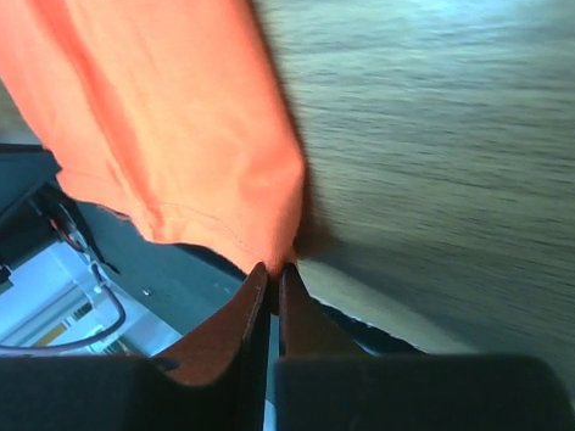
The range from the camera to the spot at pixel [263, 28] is 105 millimetres.
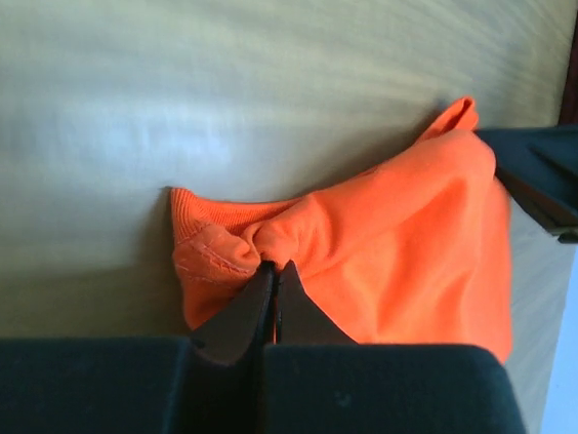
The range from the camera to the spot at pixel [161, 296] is 129 millimetres.
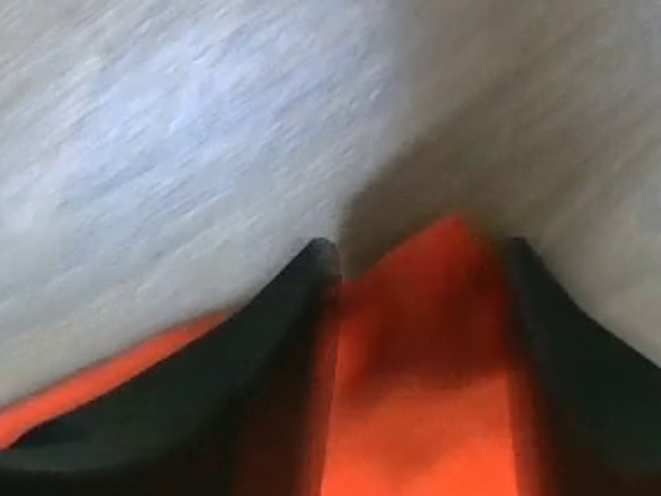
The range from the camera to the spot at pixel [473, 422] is 167 millimetres.
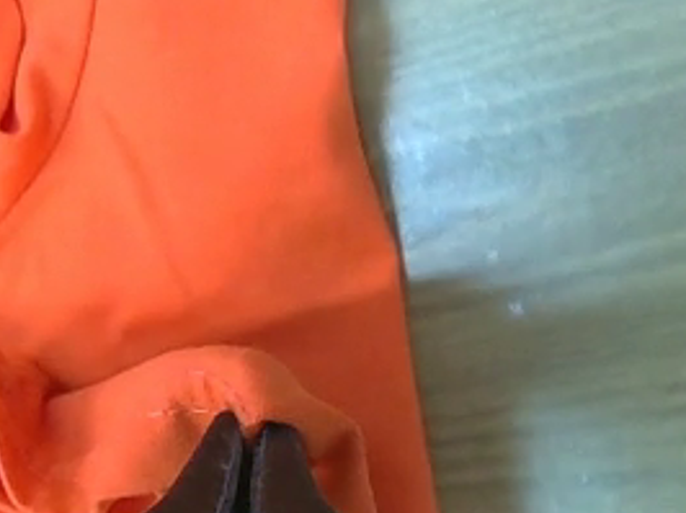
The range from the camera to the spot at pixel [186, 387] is 159 millimetres.
